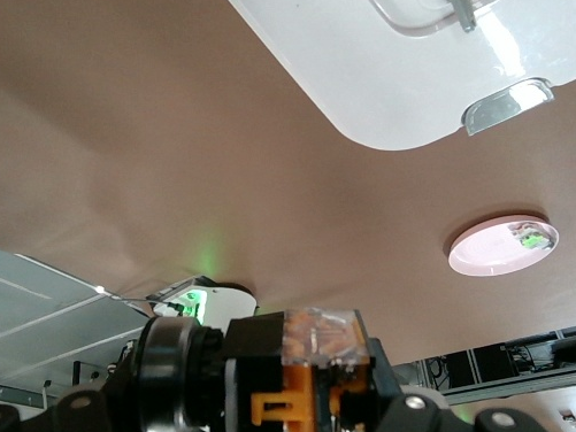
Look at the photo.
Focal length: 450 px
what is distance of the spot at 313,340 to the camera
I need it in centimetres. approx. 13.0 cm
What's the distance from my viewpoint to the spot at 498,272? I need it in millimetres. approx. 837 mm
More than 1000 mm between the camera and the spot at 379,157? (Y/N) N
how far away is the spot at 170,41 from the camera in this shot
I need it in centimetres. approx. 44.7 cm
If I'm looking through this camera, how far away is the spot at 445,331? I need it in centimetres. approx. 113.5 cm
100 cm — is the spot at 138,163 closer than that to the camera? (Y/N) Y
